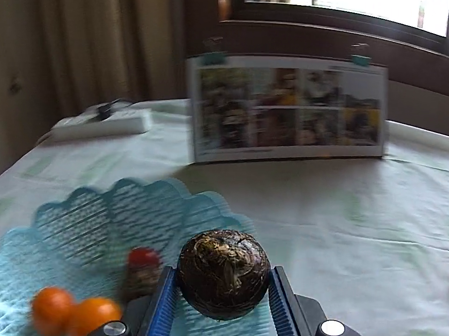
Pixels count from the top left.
if the fingers only open to 3 inches, is the dark fruit at x=222, y=269 too wide for them?
[A] No [B] Yes
[A]
Toward the light blue lattice basket at x=77, y=243: must the dark fruit at x=222, y=269 shift left or right in the frame?
[A] left [B] right
[A]
If a person carried the light blue lattice basket at x=77, y=243 to the dark fruit at x=222, y=269, would they be moving it farther from the camera or closer to the camera?
[A] closer [B] farther
[A]
